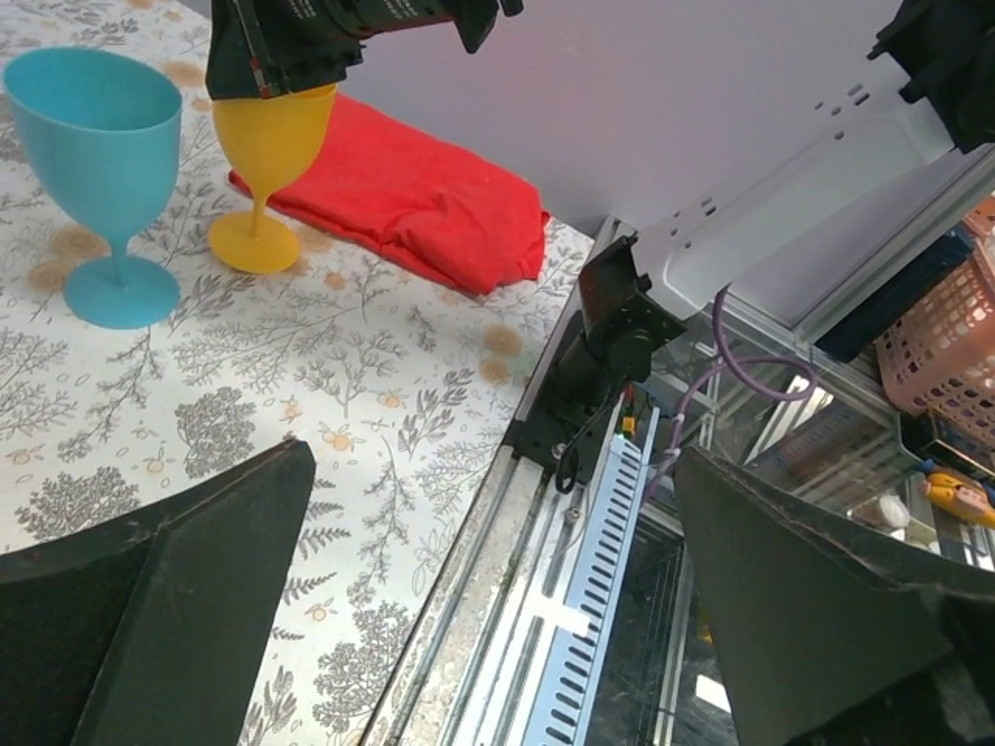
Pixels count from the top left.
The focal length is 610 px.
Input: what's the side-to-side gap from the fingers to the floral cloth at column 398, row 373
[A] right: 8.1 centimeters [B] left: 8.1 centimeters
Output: [B] left: 8.1 centimeters
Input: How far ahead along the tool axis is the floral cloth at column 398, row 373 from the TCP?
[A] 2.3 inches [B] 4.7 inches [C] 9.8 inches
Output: [C] 9.8 inches
